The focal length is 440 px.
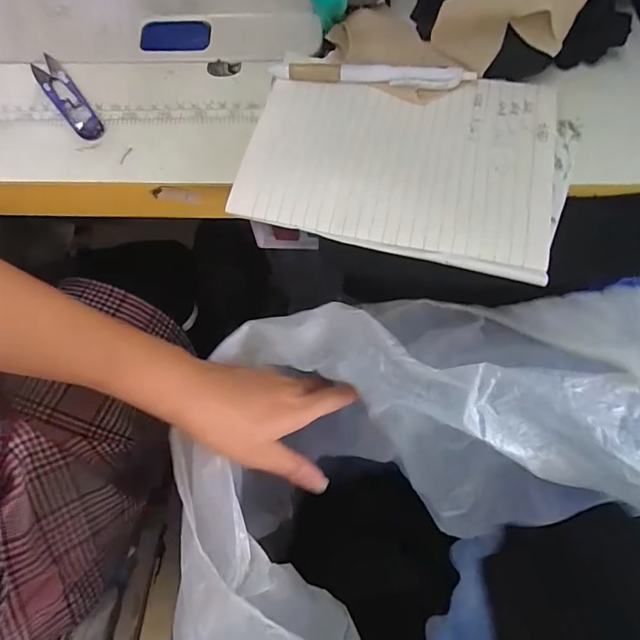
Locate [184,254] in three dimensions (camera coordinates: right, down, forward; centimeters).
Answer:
(-15.6, -7.6, 51.2)

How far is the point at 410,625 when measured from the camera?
58.0 cm

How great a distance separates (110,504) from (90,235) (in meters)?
0.270

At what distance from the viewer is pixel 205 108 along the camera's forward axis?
0.315 m

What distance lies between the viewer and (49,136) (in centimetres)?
30.5

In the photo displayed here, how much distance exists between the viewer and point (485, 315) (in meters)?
0.374

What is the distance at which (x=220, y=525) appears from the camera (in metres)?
0.315

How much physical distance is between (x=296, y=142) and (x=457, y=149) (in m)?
0.107

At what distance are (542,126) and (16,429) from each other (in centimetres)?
44.9

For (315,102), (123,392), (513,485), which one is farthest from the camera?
(513,485)

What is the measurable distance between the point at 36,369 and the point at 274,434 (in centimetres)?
15.2

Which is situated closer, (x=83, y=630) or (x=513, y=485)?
(x=513, y=485)

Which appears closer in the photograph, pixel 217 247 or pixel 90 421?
pixel 90 421

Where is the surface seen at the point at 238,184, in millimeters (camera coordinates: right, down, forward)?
(-52, -87, 283)

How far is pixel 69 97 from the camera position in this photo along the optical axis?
316 mm

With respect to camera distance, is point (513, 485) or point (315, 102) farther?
point (513, 485)

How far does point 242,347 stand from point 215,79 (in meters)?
0.198

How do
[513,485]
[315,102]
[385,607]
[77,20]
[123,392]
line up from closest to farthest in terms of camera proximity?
1. [123,392]
2. [315,102]
3. [77,20]
4. [513,485]
5. [385,607]

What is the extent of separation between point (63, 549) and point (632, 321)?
482 mm

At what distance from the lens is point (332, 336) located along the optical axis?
337 mm

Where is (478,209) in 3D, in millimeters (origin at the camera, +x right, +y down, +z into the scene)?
(98, -69, 276)

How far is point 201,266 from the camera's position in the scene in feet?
1.723

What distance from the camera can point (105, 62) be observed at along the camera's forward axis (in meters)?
0.334
